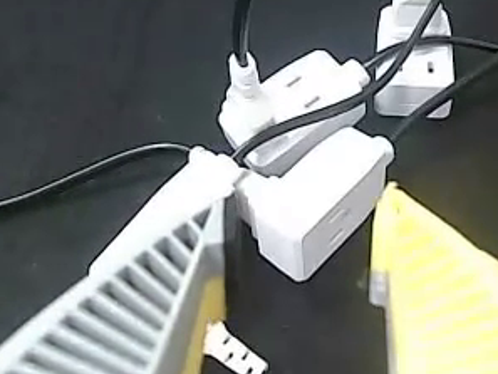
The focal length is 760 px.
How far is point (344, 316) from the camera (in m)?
0.242
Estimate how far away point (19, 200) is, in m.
0.268
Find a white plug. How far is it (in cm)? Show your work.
Position in the image: (300, 213)
Opposite edges: (255, 237), (384, 173)
Size in pixels = √((384 − 255)² + (237 − 173)²) = 144 px
Actual size ≈ 4.8 cm
Distance = focal length × actual size ÷ size in pixels = 760 × 4.8 ÷ 144 = 25.3 cm
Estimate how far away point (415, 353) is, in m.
0.090
